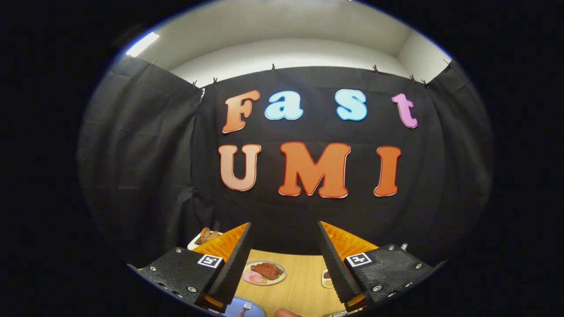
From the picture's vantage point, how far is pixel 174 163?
703 mm

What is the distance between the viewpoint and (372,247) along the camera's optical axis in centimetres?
7.7

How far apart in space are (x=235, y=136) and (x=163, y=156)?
0.473 metres

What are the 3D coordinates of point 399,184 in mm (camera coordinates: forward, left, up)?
(574, -594, -119)

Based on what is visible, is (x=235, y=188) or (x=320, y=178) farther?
(x=235, y=188)

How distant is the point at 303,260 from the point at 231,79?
1348 mm

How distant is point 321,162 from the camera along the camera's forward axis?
66.5 cm

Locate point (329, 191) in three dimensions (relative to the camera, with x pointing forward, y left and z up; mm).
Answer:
(656, -207, -150)

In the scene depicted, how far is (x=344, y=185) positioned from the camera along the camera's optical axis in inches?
25.22

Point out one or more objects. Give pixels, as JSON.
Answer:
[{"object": "metal fork", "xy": [246, 307]}, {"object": "light wooden table", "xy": [299, 281]}]

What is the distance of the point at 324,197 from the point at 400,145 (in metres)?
0.522

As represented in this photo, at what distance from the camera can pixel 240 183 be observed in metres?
0.773

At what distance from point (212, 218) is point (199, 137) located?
0.641 m

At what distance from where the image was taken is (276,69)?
2.411 feet

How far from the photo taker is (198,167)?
32.54 inches

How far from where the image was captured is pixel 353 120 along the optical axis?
24.98 inches

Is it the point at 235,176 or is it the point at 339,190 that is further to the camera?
the point at 235,176
